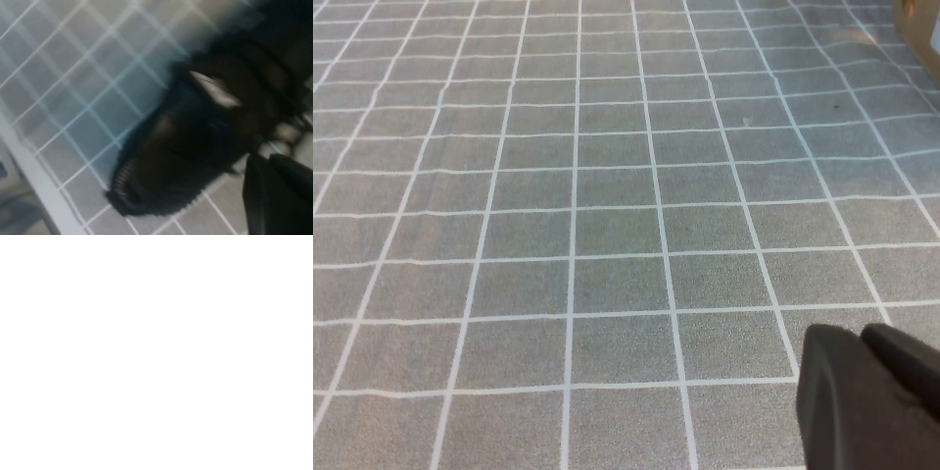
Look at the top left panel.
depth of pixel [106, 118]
about 0.317 m

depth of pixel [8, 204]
about 0.332 m

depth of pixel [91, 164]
about 0.315 m

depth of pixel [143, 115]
about 0.308 m

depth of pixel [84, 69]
about 0.330 m

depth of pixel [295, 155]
about 0.269 m

